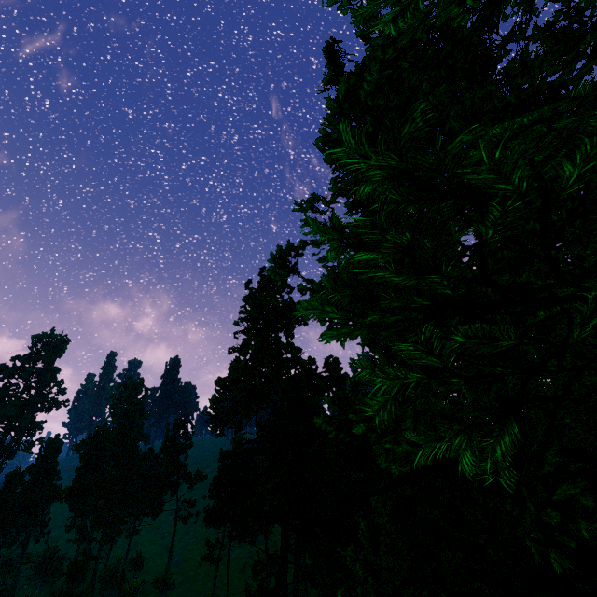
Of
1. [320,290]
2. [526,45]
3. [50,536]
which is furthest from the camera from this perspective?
[50,536]

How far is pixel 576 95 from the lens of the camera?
258 cm

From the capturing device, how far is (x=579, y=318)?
1.45 m

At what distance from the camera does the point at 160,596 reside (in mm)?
54312

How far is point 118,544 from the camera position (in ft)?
243

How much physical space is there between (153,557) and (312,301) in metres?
94.6

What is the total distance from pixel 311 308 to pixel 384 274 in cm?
73

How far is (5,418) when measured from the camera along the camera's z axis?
7562 centimetres

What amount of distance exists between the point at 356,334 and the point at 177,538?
99.1 metres

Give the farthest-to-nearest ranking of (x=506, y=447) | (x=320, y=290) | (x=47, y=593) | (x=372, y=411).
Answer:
1. (x=47, y=593)
2. (x=320, y=290)
3. (x=372, y=411)
4. (x=506, y=447)

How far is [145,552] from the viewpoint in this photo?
70062 millimetres

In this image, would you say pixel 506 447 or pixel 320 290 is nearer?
pixel 506 447

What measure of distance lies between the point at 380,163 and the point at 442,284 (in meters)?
0.97

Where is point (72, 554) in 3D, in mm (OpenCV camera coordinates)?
(-54326, 61494, 71688)

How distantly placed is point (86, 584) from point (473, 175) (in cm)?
9458

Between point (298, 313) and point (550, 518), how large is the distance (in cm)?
453

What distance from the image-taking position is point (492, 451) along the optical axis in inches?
68.9

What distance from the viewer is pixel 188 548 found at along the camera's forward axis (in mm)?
69688

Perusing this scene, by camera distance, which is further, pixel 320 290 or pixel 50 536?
pixel 50 536

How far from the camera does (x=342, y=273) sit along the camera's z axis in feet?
9.51

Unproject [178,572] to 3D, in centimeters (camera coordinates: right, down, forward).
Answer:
(-2497, 5704, 6219)

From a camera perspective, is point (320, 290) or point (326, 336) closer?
point (326, 336)

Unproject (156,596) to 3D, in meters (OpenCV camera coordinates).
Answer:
(-25.94, 54.35, 54.44)
